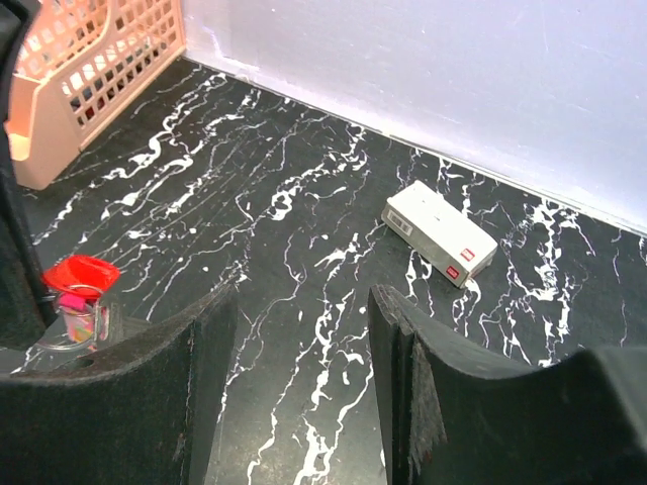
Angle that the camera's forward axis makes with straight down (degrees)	37°
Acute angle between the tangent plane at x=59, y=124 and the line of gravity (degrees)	1°
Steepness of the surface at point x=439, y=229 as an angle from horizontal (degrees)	4°
